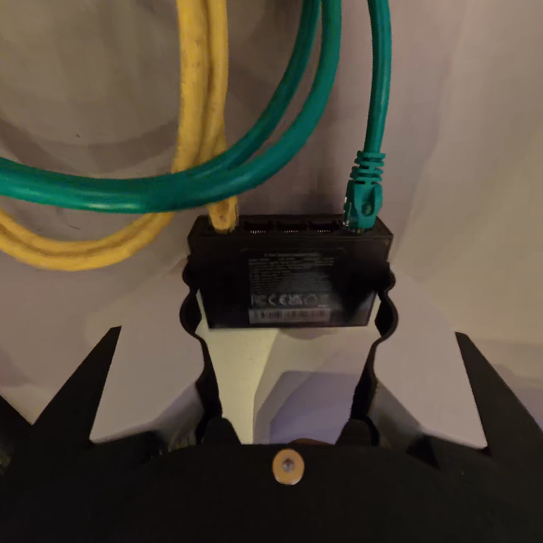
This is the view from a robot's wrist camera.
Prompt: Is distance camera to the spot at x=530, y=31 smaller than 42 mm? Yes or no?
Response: No.

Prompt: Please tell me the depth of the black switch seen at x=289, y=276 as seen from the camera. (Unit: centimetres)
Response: 11.5 cm.

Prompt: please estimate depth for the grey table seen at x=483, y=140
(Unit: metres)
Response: 0.119 m.

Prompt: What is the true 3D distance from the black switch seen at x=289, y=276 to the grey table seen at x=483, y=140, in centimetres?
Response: 10.9 cm.

